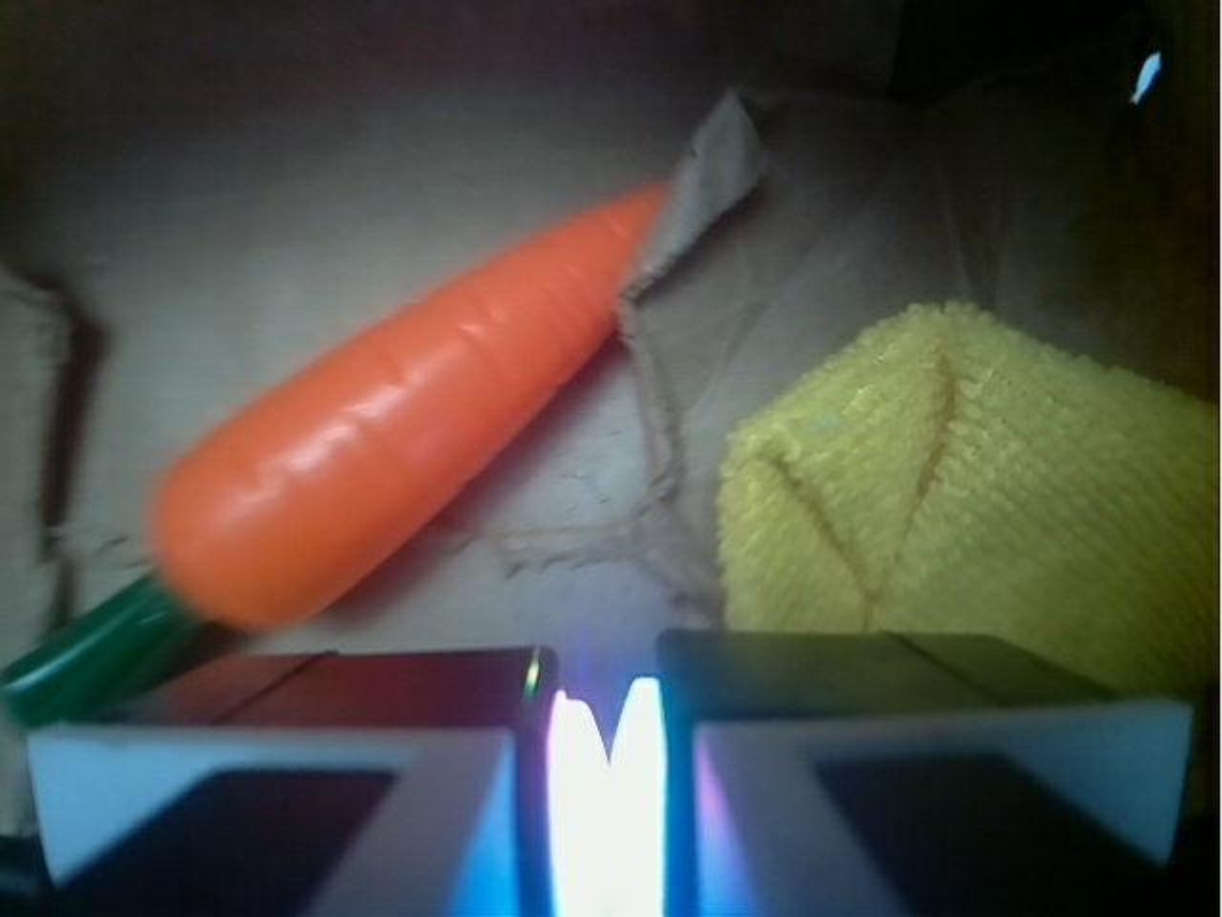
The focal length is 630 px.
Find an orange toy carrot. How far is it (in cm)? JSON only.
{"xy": [298, 495], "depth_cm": 8.3}
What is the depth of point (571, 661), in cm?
10.4
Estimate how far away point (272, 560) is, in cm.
8.3
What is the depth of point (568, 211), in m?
0.109
